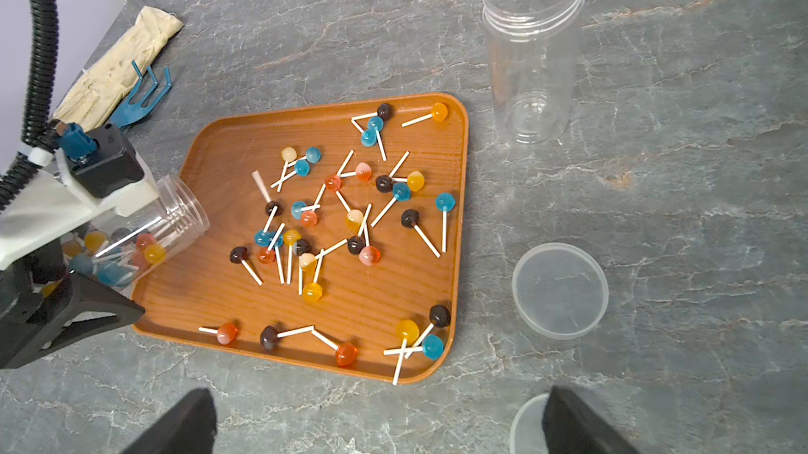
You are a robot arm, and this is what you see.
Relative to the gripper in the camera image, which side does the empty upright jar leave unoccupied, right or left?
left
If this photo were flipped top-to-bottom, on which side would the empty upright jar appear, right or left?
right
